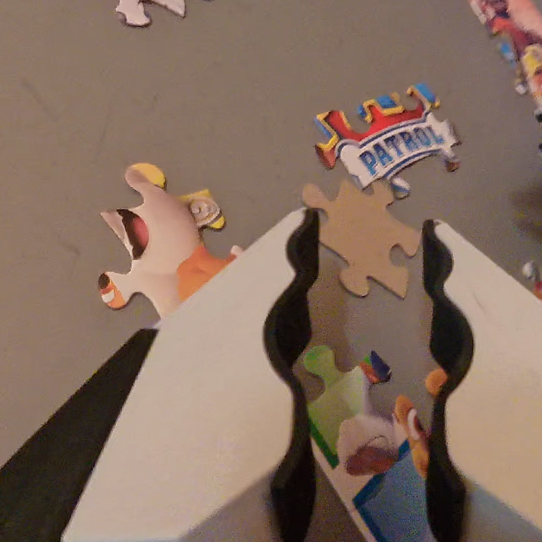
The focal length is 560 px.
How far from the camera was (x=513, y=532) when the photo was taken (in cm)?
6.2

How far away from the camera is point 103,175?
16.7 cm

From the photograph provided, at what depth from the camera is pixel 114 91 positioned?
7.07 inches

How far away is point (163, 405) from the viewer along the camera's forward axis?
85 mm

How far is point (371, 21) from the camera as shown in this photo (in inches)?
10.15

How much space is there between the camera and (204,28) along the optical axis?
0.207 meters

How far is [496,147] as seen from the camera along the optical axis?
0.264 m

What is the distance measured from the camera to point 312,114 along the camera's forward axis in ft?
0.701

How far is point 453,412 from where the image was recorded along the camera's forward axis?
76 millimetres
